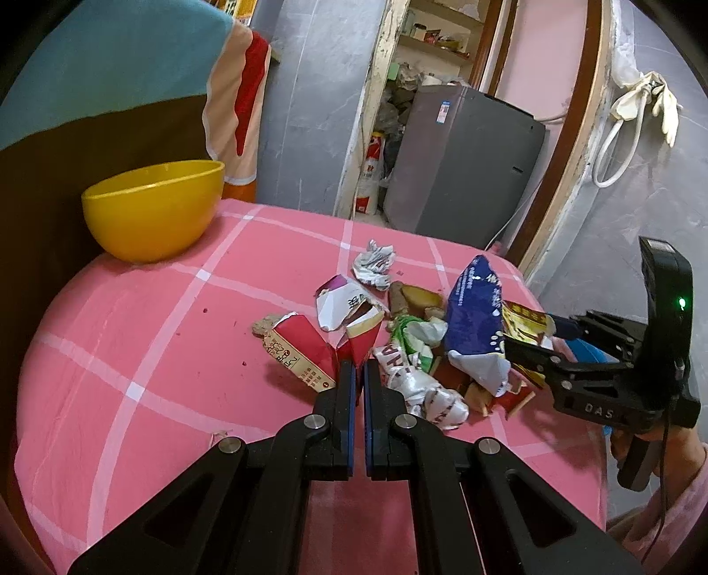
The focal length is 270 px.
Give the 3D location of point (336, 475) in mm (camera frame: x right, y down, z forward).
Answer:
(-5, 49, 63)

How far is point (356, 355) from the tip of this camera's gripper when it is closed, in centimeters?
2.3

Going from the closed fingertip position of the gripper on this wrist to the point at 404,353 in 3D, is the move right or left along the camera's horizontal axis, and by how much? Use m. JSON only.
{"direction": "right", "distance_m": 0.028}

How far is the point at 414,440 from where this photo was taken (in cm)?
6.7

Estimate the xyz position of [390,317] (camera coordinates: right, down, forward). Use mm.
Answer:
(26, 15, 200)

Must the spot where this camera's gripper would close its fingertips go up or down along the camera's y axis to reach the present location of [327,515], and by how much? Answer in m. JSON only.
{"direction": "down", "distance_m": 0.058}

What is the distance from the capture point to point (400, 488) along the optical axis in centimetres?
10.4

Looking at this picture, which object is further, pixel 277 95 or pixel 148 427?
pixel 277 95

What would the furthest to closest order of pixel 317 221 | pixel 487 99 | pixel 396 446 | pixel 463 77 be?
pixel 463 77
pixel 487 99
pixel 317 221
pixel 396 446

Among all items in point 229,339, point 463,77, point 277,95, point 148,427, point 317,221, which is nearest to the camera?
point 148,427

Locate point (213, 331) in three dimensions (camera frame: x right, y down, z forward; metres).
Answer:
(-0.086, 0.021, 0.148)

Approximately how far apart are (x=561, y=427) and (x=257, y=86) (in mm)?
589

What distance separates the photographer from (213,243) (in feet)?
0.685

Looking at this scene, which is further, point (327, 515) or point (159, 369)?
point (159, 369)

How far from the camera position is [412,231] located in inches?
45.60

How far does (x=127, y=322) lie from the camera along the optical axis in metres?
0.122

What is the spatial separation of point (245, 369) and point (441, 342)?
0.381ft

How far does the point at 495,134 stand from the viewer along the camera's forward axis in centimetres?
84.7

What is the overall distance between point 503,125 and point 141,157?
1.184 metres

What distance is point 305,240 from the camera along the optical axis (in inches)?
9.96

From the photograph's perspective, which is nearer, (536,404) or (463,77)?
(536,404)

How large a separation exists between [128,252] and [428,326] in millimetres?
220

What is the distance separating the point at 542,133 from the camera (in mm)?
831

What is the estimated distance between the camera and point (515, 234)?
3.479 ft

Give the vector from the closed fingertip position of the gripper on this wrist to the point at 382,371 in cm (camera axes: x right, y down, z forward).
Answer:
(1.5, 0.5, 1.1)

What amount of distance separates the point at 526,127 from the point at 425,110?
0.471 meters

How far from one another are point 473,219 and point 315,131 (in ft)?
2.767
